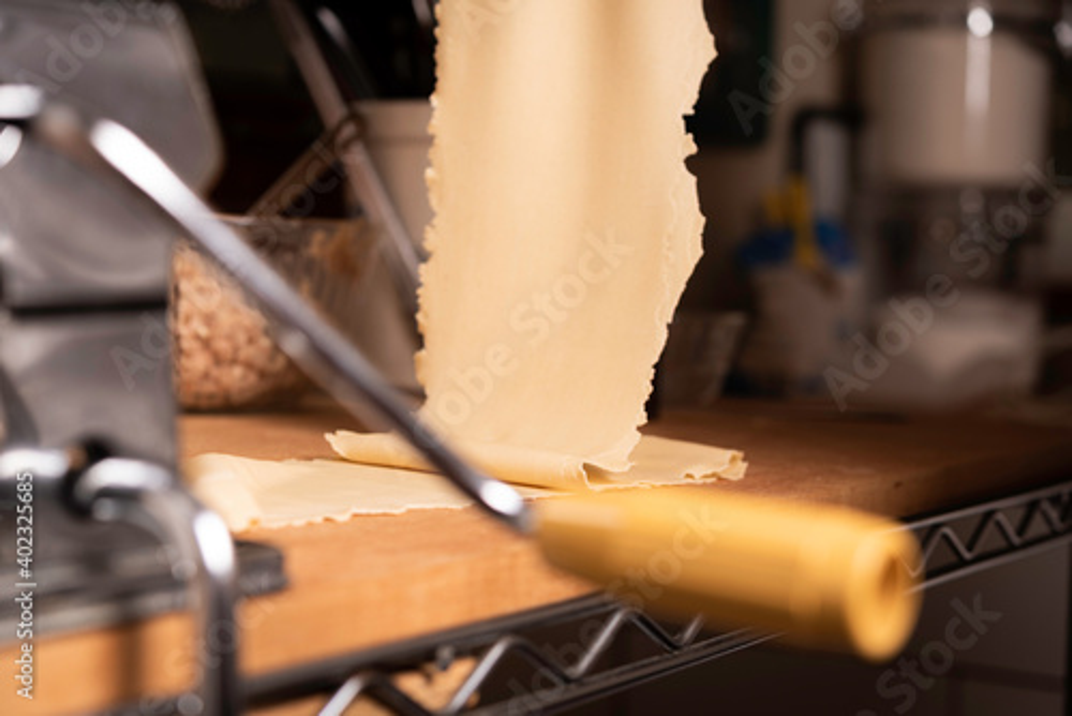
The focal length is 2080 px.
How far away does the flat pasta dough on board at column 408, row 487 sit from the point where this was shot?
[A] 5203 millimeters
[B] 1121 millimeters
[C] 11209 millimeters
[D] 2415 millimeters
B
